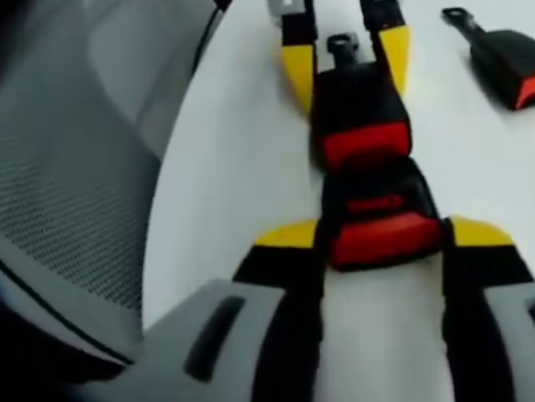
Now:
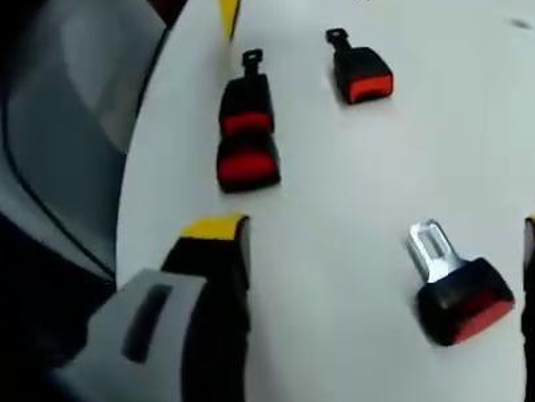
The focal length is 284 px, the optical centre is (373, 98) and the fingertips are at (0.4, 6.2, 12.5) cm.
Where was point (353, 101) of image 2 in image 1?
[519, 104]
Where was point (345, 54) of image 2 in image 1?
[486, 39]
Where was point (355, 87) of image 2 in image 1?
[526, 86]
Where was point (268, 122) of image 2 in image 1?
[405, 134]
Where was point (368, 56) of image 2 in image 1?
[520, 43]
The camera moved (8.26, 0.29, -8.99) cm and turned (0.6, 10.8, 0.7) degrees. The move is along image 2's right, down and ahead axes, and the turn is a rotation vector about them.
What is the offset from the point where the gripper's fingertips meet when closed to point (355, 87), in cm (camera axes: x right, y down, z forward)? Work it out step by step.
Match in image 1: (526, 86)
Lens distortion: too large to triangulate
Depth by eye: about 26.6 cm
Right of the camera = (x - centre x) * depth / focal length = (355 - 373) * 26.6 / 284 = -1.7 cm
Down from the camera = (y - centre y) * depth / focal length = (87 - 98) * 26.6 / 284 = -1.0 cm
From the fingertips = (right, down, depth) - fingertips = (-1.7, -1.0, 26.6) - (0.4, 6.2, 12.5) = (-2.1, -7.2, 14.1) cm
Between the fingers? no
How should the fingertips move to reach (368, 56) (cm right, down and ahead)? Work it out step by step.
Match in image 1: (520, 43)
Lens distortion: too large to triangulate
Depth by eye: about 29.5 cm
Right of the camera = (x - centre x) * depth / focal length = (368 - 373) * 29.5 / 284 = -0.5 cm
Down from the camera = (y - centre y) * depth / focal length = (56 - 98) * 29.5 / 284 = -4.4 cm
From the fingertips = (right, down, depth) - fingertips = (-0.5, -4.4, 29.5) - (0.4, 6.2, 12.5) = (-0.9, -10.6, 17.0) cm
Between the fingers? no
